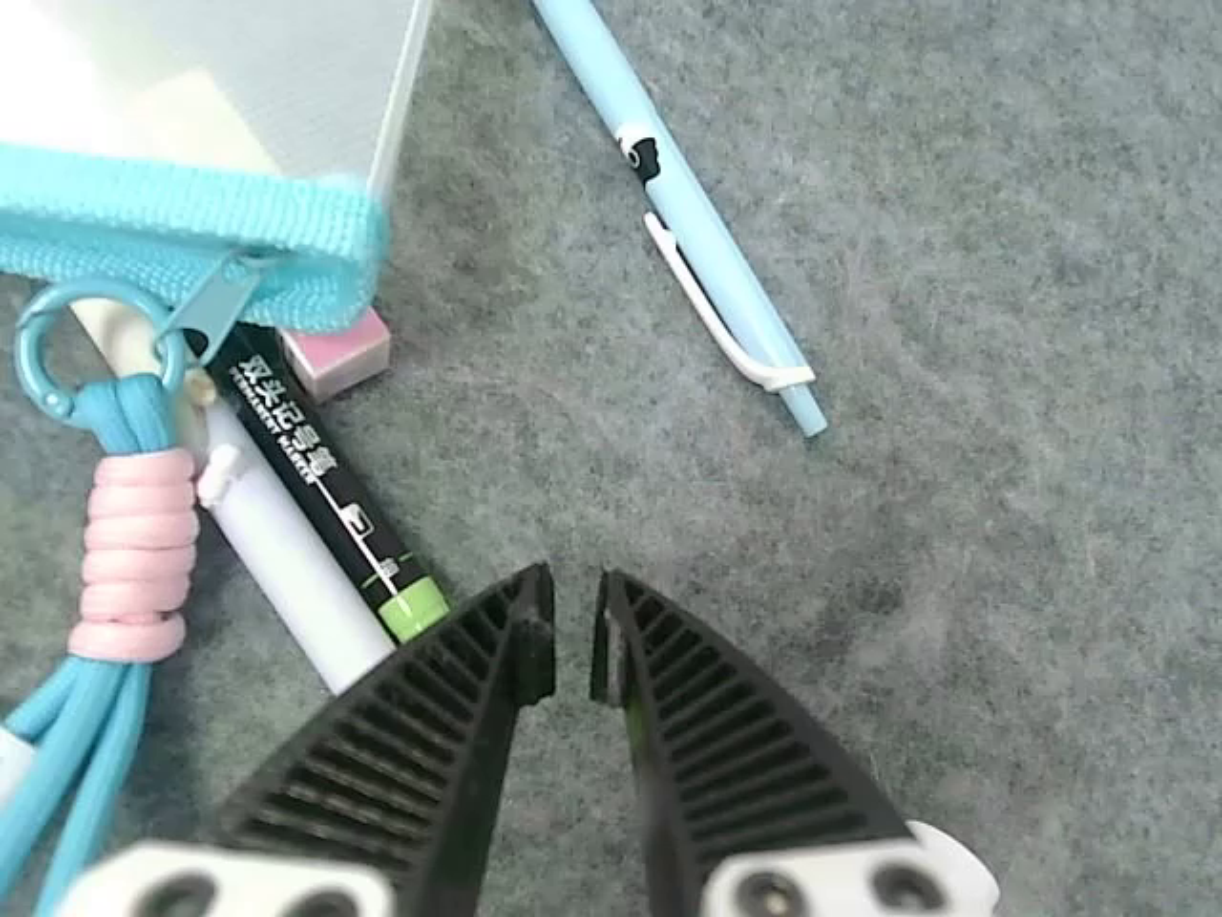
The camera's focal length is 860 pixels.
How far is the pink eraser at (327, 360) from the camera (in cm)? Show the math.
True size ≈ 1.8 cm
Opposite edges: (292, 370), (387, 343)
Apparent size = sqrt((387 - 292)^2 + (370 - 343)^2) = 99 px
Distance from the camera = focal length * true size / apparent size = 860 * 1.8 / 99 = 15.6 cm
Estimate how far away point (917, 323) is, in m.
0.20
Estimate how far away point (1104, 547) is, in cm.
19.9
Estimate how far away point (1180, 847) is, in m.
0.18
